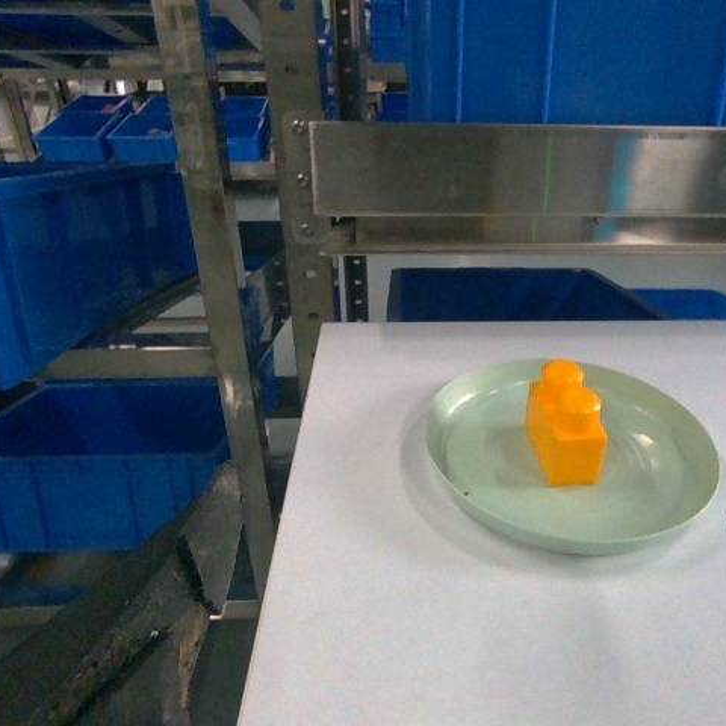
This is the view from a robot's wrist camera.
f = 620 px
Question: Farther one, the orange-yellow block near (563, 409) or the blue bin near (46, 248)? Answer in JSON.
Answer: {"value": "blue bin"}

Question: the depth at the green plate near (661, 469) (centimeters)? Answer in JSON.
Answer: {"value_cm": 37.9}

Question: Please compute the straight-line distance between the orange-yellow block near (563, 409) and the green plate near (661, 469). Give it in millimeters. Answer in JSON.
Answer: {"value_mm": 83}

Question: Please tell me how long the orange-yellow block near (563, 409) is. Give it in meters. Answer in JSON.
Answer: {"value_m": 0.076}

